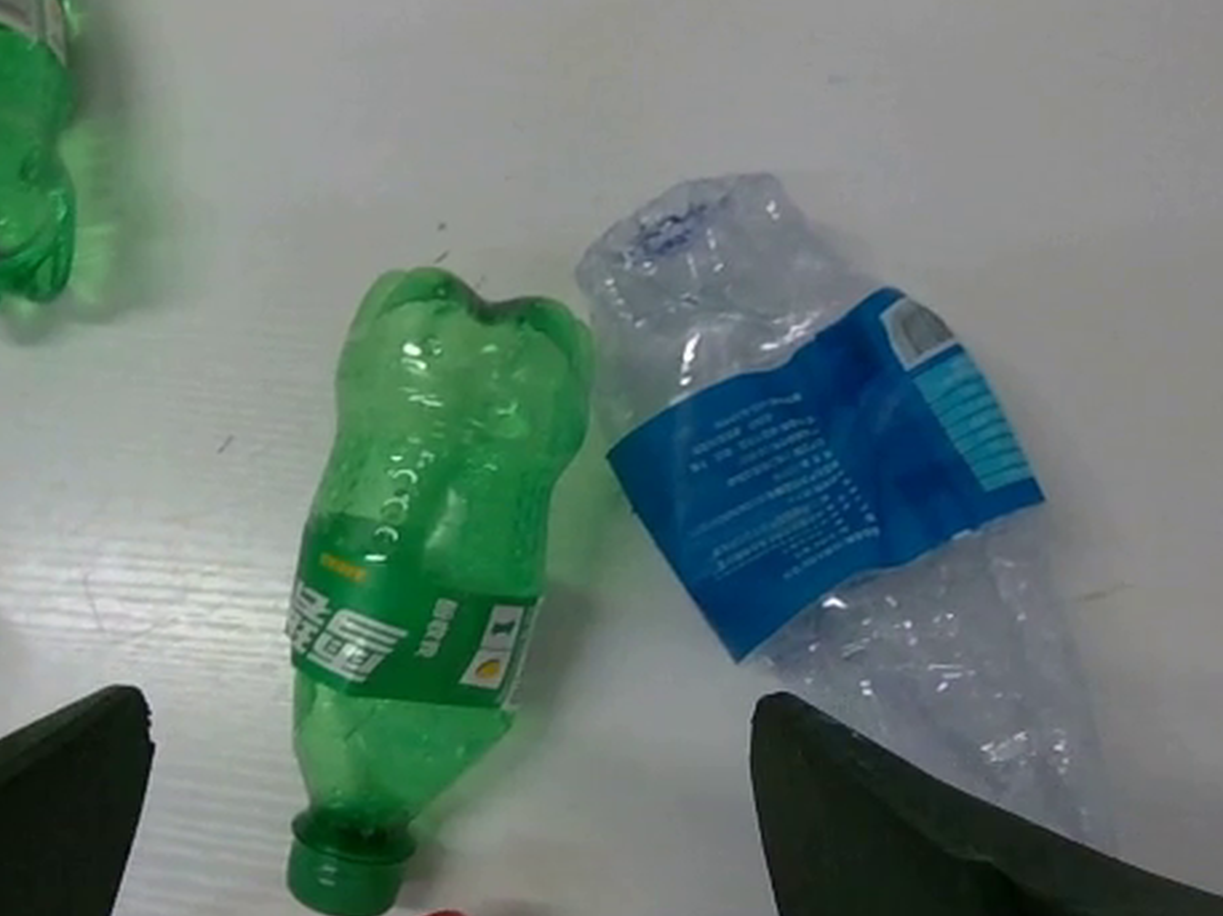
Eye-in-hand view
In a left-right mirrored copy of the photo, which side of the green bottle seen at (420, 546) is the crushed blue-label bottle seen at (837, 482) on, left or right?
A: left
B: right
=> A
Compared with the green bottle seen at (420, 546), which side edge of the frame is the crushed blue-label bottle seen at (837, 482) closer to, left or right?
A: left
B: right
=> B
